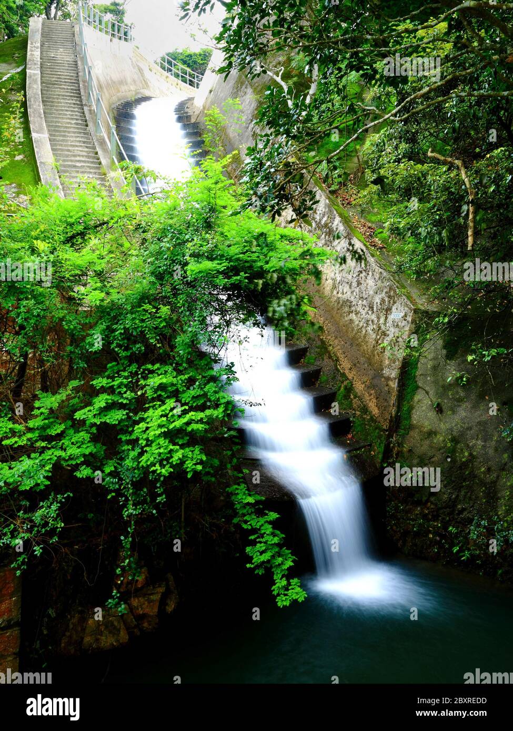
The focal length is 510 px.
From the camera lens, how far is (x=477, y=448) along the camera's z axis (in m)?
7.94

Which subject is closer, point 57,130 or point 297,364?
point 297,364

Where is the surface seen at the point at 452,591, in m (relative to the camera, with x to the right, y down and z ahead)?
(2.79, 3.22, 7.29)

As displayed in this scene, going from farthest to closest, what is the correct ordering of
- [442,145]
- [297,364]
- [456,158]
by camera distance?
[297,364]
[442,145]
[456,158]

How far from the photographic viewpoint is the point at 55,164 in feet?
23.4

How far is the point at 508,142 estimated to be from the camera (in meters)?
7.10

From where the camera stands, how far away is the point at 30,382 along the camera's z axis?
5.99m

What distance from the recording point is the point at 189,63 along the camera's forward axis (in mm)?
46406

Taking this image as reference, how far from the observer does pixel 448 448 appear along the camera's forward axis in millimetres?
8180

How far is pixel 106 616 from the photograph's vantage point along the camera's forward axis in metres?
5.85

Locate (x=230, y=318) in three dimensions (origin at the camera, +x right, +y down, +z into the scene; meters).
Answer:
(-0.30, -0.54, 5.84)

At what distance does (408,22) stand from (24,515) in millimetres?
7401

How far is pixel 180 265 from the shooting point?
19.0 ft

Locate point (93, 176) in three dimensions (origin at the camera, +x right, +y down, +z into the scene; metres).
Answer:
(-4.41, -5.10, 13.82)

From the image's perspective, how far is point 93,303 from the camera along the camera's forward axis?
5.67 metres

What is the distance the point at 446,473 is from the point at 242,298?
15.3 ft

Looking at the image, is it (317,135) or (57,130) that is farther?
(57,130)

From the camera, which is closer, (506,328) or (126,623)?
(126,623)

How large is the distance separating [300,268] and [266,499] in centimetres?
339

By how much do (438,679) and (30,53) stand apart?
77.5 feet

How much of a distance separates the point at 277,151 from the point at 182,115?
67.4 feet

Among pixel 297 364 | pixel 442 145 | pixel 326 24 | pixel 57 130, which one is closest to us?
pixel 326 24

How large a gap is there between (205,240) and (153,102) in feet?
78.3
